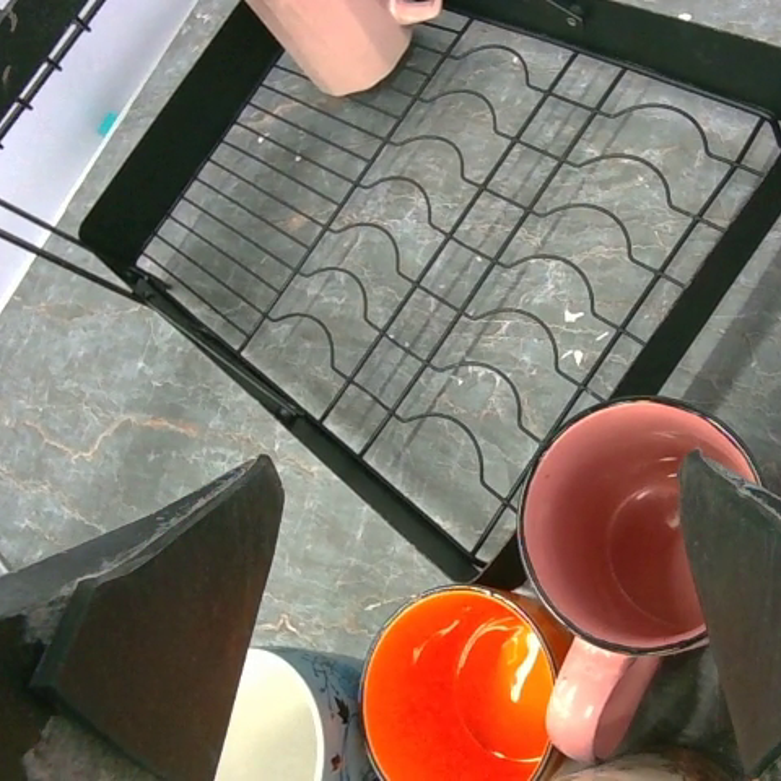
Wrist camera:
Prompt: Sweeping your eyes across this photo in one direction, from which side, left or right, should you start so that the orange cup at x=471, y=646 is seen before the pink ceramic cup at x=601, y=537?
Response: left

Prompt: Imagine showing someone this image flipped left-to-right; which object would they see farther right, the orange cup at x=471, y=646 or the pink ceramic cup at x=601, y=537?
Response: the orange cup

